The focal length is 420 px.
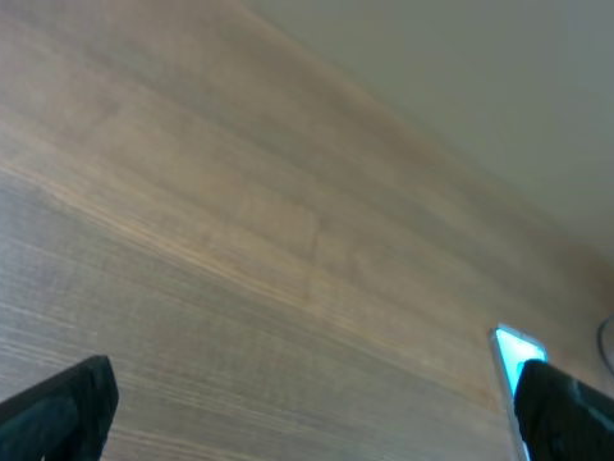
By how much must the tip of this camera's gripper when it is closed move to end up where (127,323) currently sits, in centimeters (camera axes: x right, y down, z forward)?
(-8.9, 1.1, 10.8)

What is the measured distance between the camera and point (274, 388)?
0.23 m

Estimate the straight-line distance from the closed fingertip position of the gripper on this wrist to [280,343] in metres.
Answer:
0.15

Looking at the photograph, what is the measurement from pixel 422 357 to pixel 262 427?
143mm

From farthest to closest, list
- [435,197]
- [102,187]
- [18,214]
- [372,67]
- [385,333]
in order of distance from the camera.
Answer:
[372,67] > [435,197] > [385,333] > [102,187] > [18,214]

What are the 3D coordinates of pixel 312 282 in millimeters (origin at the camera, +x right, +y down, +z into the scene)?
(4, 36, 287)

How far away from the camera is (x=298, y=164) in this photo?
363 millimetres

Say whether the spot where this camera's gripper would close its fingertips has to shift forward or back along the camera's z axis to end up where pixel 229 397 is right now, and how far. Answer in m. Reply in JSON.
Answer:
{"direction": "forward", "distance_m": 0.114}

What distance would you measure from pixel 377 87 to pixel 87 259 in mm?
441

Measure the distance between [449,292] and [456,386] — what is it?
9.4 cm

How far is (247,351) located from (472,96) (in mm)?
468

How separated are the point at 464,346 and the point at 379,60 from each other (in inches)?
14.26

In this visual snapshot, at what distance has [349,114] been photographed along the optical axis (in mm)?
476

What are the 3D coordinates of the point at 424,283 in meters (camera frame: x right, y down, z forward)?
(0.103, 0.047, 0.361)

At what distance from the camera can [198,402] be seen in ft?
0.66

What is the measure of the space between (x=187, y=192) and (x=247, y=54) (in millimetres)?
219

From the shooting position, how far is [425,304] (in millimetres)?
344

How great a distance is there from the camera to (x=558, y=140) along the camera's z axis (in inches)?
22.35

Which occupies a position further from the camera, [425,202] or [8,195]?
[425,202]

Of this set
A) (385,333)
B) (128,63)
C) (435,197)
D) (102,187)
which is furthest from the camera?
(435,197)

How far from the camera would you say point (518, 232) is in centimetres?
55.7

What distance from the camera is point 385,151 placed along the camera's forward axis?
1.546 feet

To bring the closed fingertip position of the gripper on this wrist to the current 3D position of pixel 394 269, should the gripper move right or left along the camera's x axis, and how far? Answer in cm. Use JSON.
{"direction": "right", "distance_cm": 7.1}

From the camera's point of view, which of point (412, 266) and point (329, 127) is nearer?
point (412, 266)

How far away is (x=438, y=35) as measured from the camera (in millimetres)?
491

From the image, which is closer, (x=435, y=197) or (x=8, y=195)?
(x=8, y=195)

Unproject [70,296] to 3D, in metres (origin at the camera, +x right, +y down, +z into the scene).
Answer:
(-0.110, 0.031, 0.197)
